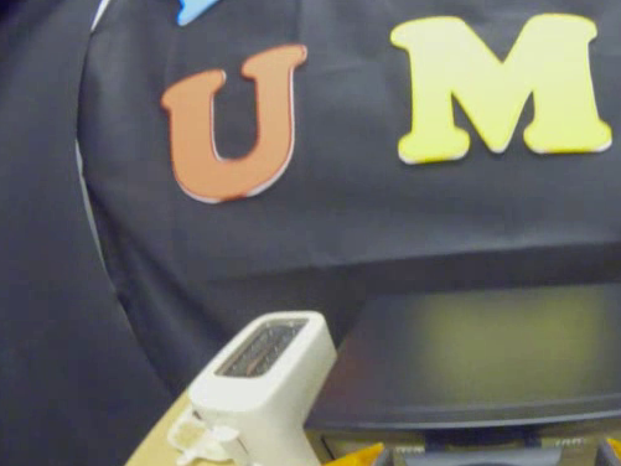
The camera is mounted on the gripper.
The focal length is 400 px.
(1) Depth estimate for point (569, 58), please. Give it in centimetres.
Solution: 52.0 cm
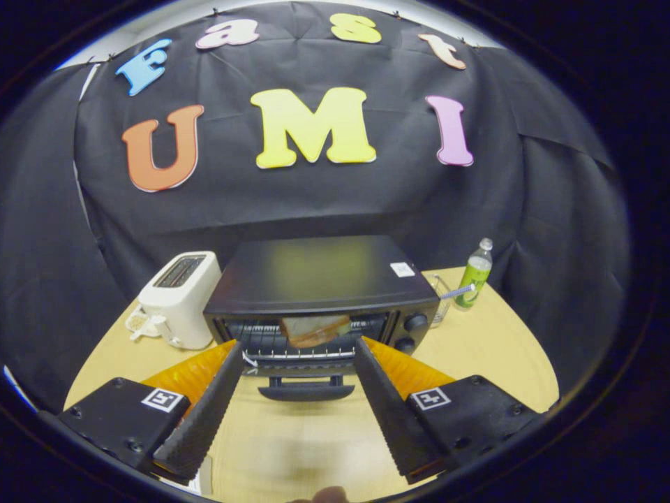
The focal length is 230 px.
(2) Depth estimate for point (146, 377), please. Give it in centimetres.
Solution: 24.3 cm
